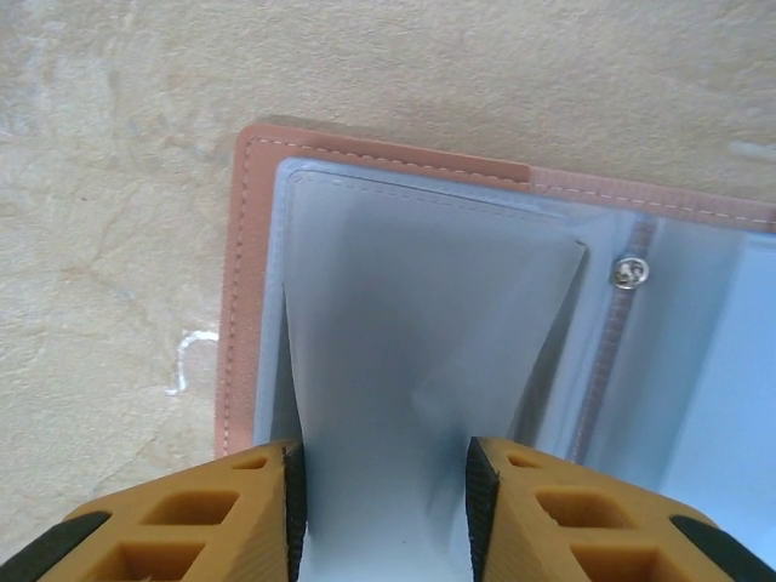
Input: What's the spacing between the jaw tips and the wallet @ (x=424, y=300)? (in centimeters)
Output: 3.2
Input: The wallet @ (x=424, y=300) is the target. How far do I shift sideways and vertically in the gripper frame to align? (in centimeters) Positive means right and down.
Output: [0.7, -2.9]
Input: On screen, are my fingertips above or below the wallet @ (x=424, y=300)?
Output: below
